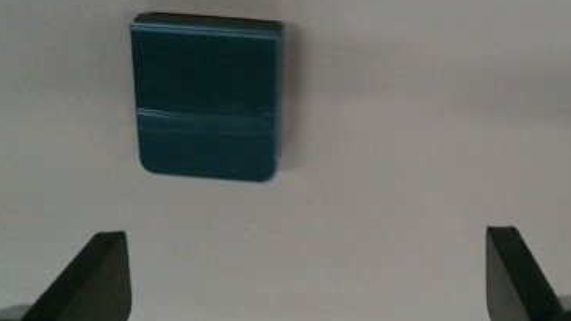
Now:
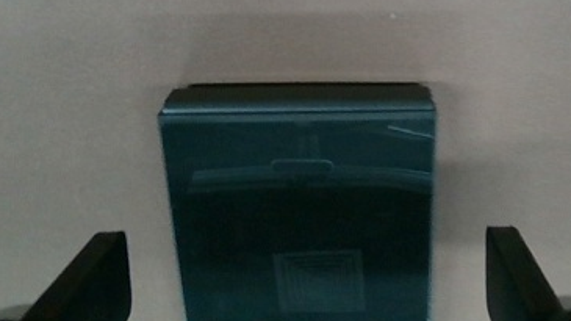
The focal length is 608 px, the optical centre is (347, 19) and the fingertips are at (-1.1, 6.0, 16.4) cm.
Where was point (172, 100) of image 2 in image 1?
[138, 18]
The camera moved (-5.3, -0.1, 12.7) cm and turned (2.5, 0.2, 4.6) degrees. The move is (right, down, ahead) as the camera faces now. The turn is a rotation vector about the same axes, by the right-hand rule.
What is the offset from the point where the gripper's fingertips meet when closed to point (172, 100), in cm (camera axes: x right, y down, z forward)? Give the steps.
Match in image 1: (138, 18)
Lens distortion: small
Corrected for the turn = (138, 18) rotated by (-2.5, -0.2, -4.6) degrees = (137, 61)
Disparity in y = 61 - 100 = -39 px
Pixels from centre = 61 - 19 = 42 px
Depth = (focal length * move down - pixels from centre * move ahead) / disparity = (608 * (-0.1) - 42 * 12.7) / (-39) = (-60.8 - 533.4) / (-39) = -594.2 / (-39) = 15.2 cm
Right of the camera = (x - centre x) * depth / focal length = (172 - 347) * 15.2 / 608 = -4.4 cm
Down from the camera = (y - centre y) * depth / focal length = (100 - 19) * 15.2 / 608 = 2.0 cm
Offset = (right, down, depth) - fingertips = (-4.4, 2.0, 15.2) - (-1.1, 6.0, 16.4) = (-3.3, -4.0, -1.2) cm
Between the fingers? no
